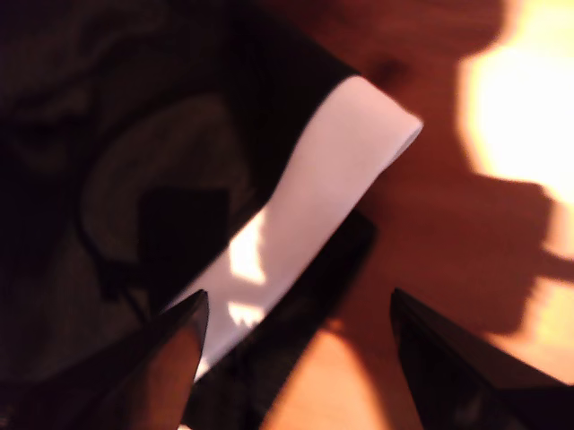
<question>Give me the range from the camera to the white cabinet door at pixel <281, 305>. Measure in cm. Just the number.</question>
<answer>Can't see any white cabinet door.</answer>
